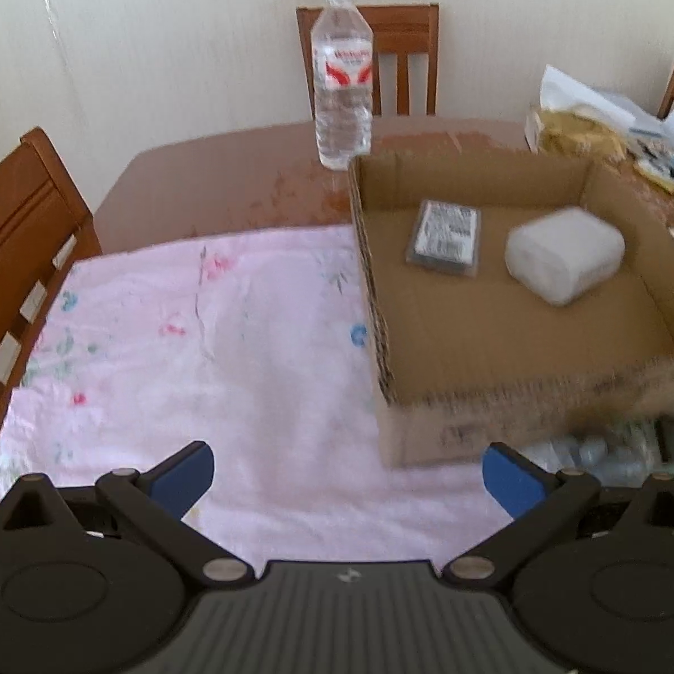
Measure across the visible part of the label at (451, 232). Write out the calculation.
Physical span ≈ 4.6 cm
Endpoints: (420, 225), (475, 238)
Span in pixels = √((475 - 420)² + (238 - 225)²) = 57 px
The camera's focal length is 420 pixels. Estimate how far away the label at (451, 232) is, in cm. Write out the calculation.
Depth = focal length · physical span / span in pixels = 420 · 4.6 / 57 = 33.9 cm
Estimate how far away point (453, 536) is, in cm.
20.7
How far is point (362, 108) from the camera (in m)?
0.409
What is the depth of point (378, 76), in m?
1.008
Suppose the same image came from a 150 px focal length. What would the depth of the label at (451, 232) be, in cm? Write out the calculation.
Depth = focal length · physical span / span in pixels = 150 · 4.6 / 57 = 12.1 cm
